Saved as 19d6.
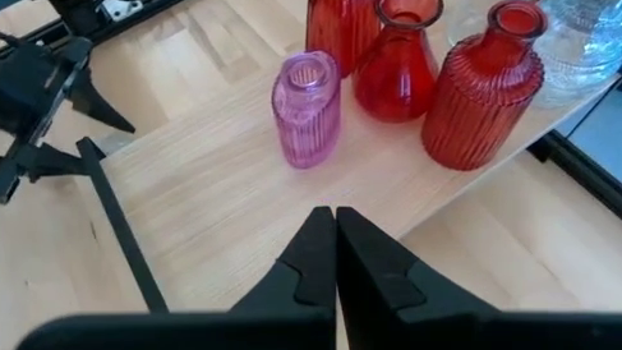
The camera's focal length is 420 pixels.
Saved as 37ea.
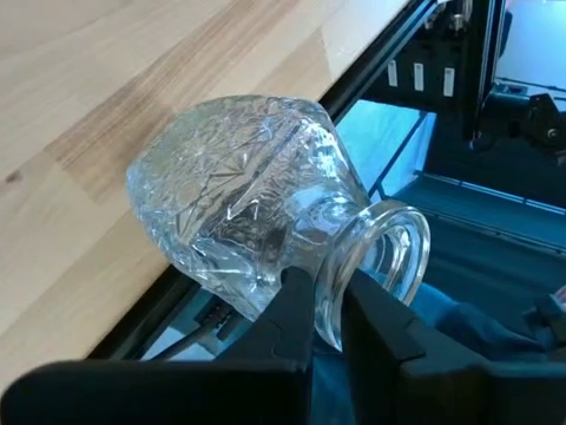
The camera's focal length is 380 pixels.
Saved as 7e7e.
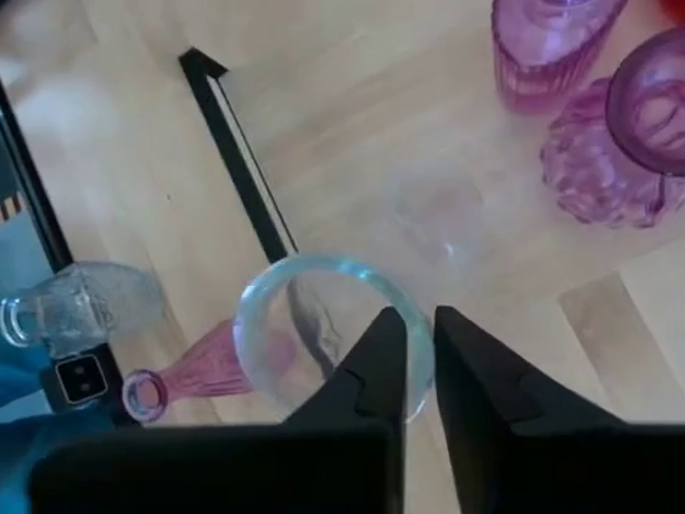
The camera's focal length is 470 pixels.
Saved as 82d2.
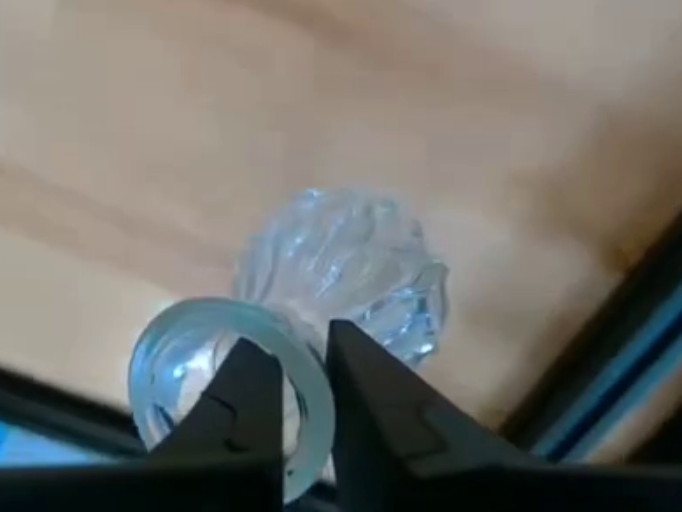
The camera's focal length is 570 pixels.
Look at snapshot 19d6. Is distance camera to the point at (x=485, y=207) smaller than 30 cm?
no
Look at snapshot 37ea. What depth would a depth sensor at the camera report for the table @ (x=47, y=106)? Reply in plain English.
That's 13.8 cm.
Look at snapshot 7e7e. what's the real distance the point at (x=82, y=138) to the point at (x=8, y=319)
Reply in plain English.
About 22.4 cm apart.
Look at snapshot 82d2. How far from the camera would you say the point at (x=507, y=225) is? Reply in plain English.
Approximately 19.9 cm.
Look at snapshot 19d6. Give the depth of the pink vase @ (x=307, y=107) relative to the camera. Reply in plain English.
About 28.1 cm.
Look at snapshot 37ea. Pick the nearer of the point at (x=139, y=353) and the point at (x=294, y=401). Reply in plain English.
That would be the point at (x=294, y=401).
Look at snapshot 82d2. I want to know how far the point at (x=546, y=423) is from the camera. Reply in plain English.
The point at (x=546, y=423) sits about 22.5 cm away.
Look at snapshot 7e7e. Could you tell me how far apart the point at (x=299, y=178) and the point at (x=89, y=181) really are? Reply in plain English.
I get 34.9 cm.
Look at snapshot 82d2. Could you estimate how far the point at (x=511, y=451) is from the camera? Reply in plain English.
The point at (x=511, y=451) sits about 6.5 cm away.
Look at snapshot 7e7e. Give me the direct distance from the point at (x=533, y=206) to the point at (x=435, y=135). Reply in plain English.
roughly 6.1 cm
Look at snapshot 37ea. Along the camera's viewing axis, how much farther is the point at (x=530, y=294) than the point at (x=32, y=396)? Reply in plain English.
The point at (x=530, y=294) is 204.9 cm farther back.
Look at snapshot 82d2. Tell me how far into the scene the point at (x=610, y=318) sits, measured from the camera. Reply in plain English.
It's roughly 21.2 cm from the lens.
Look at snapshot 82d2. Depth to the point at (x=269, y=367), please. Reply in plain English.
Around 8.1 cm.
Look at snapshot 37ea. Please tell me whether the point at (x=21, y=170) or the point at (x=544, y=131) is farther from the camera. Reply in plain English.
That's the point at (x=544, y=131).
